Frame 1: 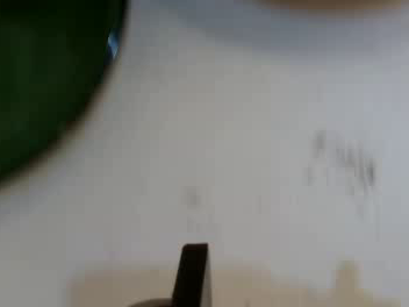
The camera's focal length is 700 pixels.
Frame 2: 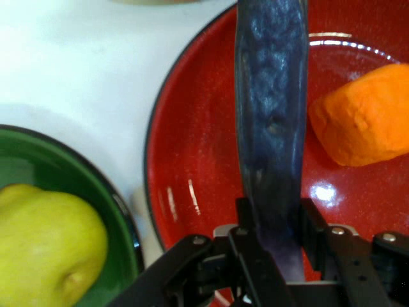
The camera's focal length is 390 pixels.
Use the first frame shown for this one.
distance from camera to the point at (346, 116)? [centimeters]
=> 36 centimeters
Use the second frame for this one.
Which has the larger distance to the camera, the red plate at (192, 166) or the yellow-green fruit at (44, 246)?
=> the red plate
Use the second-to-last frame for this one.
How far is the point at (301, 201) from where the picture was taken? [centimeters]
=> 35 centimeters
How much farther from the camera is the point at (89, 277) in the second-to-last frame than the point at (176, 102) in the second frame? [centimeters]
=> 11 centimeters
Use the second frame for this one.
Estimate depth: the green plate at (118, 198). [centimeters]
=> 26 centimeters
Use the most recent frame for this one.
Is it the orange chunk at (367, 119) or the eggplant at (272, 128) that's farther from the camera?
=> the orange chunk
